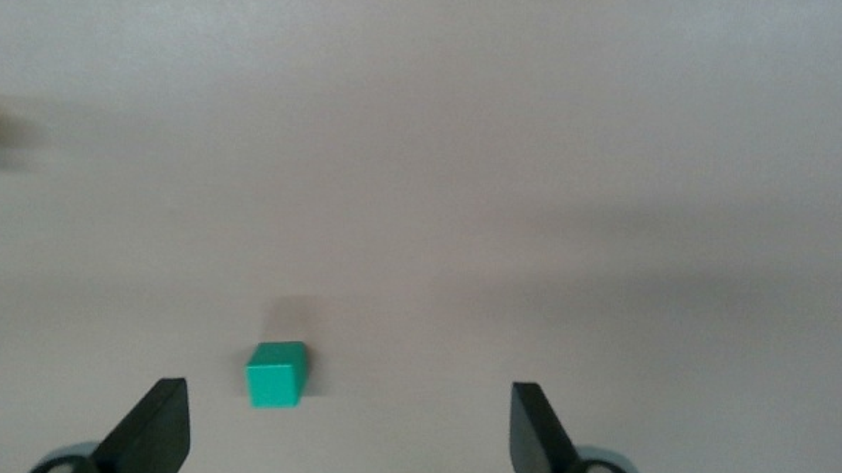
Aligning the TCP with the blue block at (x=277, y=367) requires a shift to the left.
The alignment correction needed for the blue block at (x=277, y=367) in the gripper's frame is 10.1 cm left and 15.6 cm down.
